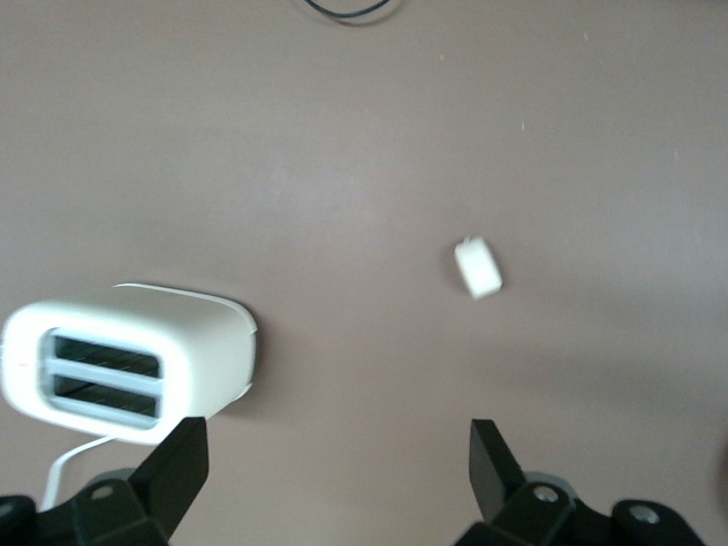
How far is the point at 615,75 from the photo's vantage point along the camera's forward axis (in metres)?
0.481

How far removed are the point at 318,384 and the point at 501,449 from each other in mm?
469

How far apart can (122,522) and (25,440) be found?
76.1 cm

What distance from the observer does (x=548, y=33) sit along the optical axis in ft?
1.607

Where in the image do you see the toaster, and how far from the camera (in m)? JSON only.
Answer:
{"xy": [127, 362], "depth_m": 0.468}

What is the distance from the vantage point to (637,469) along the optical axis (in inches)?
20.11

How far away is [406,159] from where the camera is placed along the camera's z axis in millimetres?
530

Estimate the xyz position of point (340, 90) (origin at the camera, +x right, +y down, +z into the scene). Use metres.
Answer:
(-0.028, -0.219, 0.537)

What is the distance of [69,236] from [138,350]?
0.293 meters

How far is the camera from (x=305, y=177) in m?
0.554

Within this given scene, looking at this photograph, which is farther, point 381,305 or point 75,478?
point 75,478

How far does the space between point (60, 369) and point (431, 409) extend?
0.417 meters

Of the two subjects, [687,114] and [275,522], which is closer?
[687,114]

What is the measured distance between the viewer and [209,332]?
483 mm

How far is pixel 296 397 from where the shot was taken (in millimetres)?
582

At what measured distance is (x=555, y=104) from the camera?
1.623ft

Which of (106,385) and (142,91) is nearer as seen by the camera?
(106,385)

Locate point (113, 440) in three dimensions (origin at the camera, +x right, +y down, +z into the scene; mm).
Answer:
(-363, 243, 642)
